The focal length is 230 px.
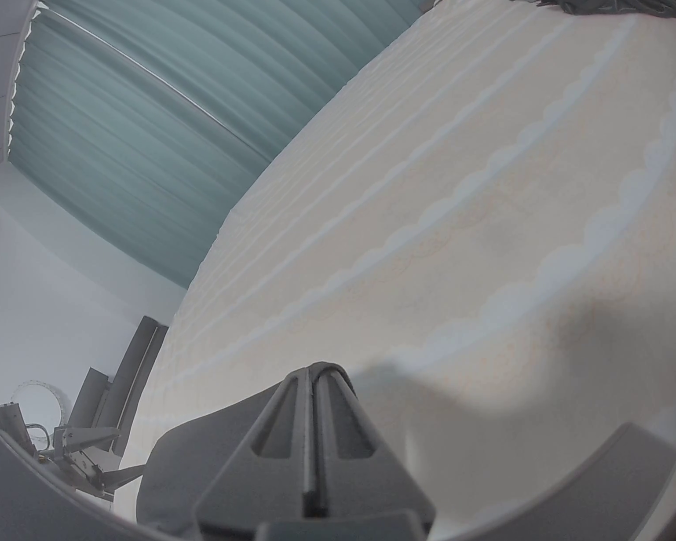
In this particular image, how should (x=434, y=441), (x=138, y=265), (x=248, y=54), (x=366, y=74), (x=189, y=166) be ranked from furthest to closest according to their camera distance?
(x=138, y=265), (x=189, y=166), (x=248, y=54), (x=366, y=74), (x=434, y=441)

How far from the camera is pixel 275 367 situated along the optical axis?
0.173m

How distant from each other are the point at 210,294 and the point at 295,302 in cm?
35.1

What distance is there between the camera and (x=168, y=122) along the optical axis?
1021mm

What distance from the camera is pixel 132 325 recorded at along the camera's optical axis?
1.712 m

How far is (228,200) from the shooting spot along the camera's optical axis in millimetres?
1492

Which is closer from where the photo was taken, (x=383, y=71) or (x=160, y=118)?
(x=383, y=71)

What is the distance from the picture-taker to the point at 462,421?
0.251ft

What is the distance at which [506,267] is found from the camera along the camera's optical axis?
0.310 feet

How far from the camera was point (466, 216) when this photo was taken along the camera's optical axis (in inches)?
4.84

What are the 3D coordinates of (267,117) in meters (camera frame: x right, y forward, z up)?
(-0.402, 1.146, 0.919)

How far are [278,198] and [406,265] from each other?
40.3 centimetres

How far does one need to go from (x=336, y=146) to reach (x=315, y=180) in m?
0.087

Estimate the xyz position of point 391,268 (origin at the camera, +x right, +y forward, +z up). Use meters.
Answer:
(0.034, 0.146, 0.001)

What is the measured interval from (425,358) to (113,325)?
105.36 inches

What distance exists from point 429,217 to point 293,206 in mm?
260

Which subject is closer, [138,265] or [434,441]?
[434,441]

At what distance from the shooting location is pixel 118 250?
1.584 metres

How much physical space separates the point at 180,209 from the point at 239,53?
1186 mm

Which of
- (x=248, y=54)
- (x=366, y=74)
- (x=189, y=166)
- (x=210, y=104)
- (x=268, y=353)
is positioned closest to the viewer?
(x=268, y=353)

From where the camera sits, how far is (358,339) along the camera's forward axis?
0.135m

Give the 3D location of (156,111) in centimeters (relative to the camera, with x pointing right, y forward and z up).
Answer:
(-112.1, 94.9, 99.9)

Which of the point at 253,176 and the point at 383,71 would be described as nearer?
the point at 383,71
